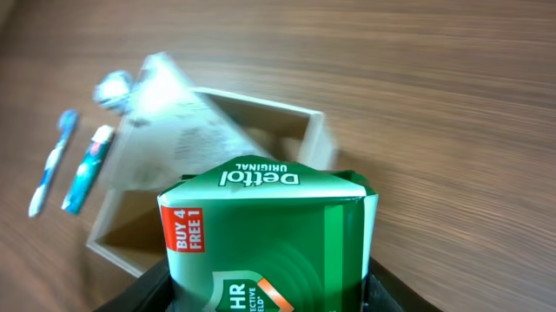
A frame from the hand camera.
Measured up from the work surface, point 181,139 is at 7 in.
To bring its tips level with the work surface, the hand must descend 9 in.
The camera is 12 in above the work surface.
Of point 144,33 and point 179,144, point 144,33 is lower.
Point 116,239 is 3 in above the work surface.
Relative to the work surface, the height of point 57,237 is 0 in.
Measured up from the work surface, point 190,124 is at 7 in.
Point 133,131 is 8 in above the work surface.
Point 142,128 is 8 in above the work surface.
